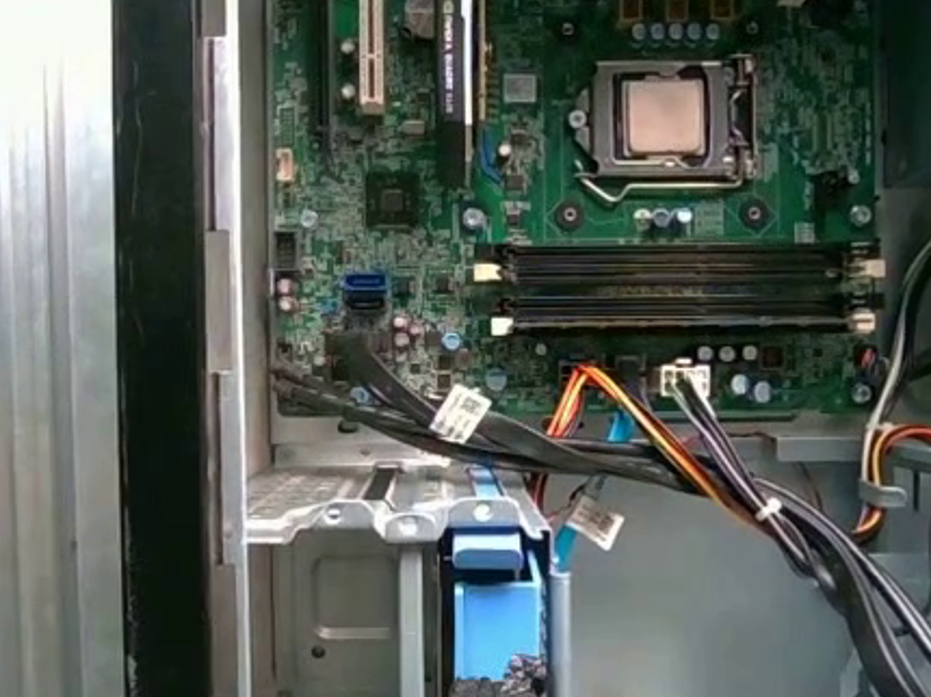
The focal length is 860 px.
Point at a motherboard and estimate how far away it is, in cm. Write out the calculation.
Location: (574, 74)
Edge pixels: (273, 133), (873, 133)
Span in pixels = 873 - 273 = 600 px
True span ≈ 24.3 cm
Distance = focal length * true span / span in pixels = 860 * 24.3 / 600 = 34.8 cm
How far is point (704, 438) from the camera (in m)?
0.300
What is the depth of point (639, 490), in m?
0.367
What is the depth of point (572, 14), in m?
0.344
